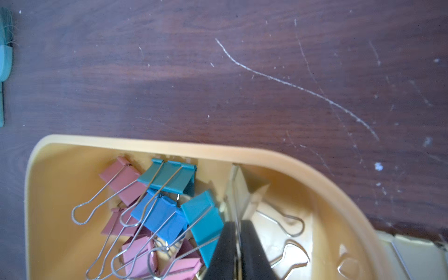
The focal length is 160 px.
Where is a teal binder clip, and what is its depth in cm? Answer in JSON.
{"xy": [181, 184], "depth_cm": 13.6}
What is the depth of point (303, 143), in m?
0.119
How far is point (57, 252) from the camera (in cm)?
14.9
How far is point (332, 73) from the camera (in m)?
0.112
